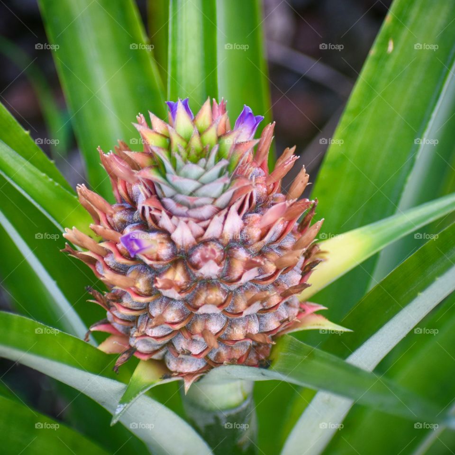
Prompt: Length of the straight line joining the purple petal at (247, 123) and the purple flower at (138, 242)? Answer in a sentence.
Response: The vector from the purple petal at (247, 123) to the purple flower at (138, 242) has a length of 2.5 inches.

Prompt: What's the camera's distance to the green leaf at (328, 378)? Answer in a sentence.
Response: From the lens, the green leaf at (328, 378) is about 9.2 inches away.

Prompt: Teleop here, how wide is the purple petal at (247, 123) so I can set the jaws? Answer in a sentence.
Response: To grasp the purple petal at (247, 123), the gripper must open about 0.3 inches.

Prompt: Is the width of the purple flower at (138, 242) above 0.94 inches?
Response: No.

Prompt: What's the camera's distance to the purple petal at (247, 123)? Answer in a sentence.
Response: Seen from the camera, the purple petal at (247, 123) lies at a depth of 10.9 inches.

